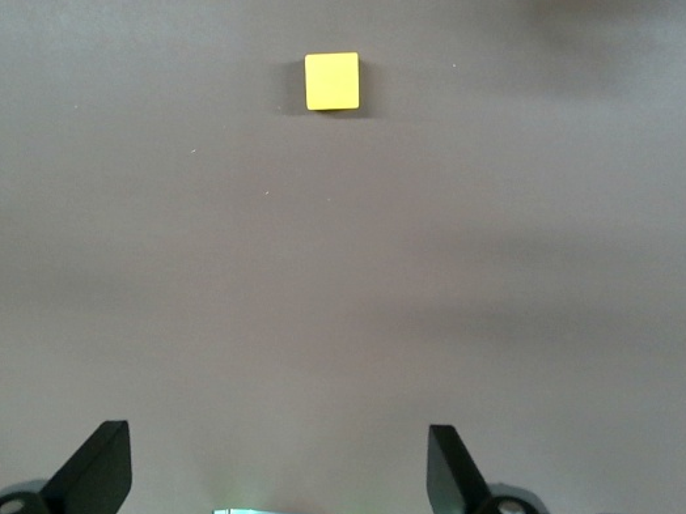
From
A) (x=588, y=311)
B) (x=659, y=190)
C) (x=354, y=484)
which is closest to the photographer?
(x=659, y=190)

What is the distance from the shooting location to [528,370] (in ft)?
2.001

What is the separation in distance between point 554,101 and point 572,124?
3.2 cm

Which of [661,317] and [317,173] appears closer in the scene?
[317,173]

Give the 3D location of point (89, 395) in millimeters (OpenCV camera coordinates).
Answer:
(-315, 173, 613)

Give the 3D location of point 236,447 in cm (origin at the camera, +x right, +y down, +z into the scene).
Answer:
(-13.6, 24.3, 63.7)

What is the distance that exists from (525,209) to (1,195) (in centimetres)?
57.4

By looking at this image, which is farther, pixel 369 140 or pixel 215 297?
pixel 215 297

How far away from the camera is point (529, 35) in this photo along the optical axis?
0.504 meters

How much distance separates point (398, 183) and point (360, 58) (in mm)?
133

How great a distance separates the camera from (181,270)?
22.33 inches

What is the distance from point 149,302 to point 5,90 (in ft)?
0.887

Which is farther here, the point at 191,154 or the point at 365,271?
the point at 365,271

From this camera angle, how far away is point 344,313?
585 millimetres

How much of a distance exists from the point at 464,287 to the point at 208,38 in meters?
0.379

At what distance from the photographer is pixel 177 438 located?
2.074ft

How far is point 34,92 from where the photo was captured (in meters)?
0.507

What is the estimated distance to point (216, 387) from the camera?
61.1 centimetres

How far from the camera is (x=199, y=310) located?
0.582 meters

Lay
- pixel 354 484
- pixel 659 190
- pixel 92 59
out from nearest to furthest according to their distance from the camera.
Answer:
pixel 92 59 < pixel 659 190 < pixel 354 484

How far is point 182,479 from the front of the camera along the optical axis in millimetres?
650

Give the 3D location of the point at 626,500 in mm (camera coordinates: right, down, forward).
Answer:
(362, 312, 664)

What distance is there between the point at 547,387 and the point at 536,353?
0.161 feet
